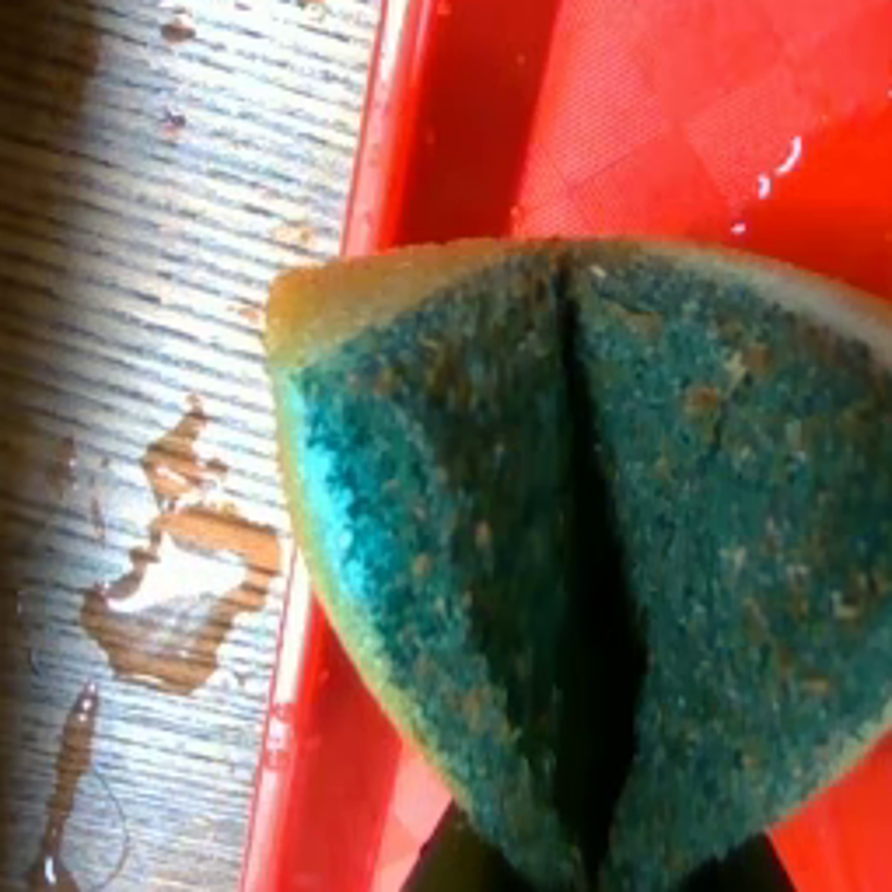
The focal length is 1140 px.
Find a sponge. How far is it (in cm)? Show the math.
Position in the image: (669, 480)
Edges: (483, 243), (869, 741)
Apparent size = √((869 − 483)² + (741 − 243)²) = 630 px
Real size ≈ 4.2 cm
Distance from the camera = focal length × real size / apparent size = 1140 × 4.2 / 630 = 7.6 cm
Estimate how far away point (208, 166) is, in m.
0.120
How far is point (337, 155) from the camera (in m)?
0.119
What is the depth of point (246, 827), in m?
0.151
